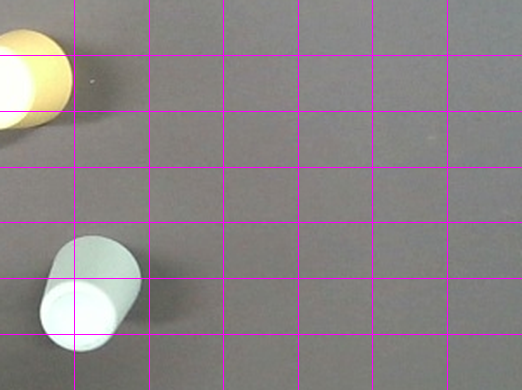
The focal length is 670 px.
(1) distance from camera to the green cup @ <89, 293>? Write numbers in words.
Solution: Four hundred sixty-nine millimetres
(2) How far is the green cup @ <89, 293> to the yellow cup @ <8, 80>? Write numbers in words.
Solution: One hundred sixty millimetres
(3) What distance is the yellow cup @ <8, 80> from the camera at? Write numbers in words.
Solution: Four hundred thirty-one millimetres
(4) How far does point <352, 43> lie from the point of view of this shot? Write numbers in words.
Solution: Five hundred thirty-two millimetres
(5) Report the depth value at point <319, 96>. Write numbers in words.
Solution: Five hundred thirty-nine millimetres
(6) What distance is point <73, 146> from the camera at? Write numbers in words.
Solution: Five hundred thirty millimetres
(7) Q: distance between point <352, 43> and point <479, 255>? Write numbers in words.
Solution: Two hundred four millimetres
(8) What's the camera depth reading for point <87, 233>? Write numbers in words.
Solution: Five hundred forty-eight millimetres
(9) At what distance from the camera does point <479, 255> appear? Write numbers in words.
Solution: Five hundred eighty-four millimetres
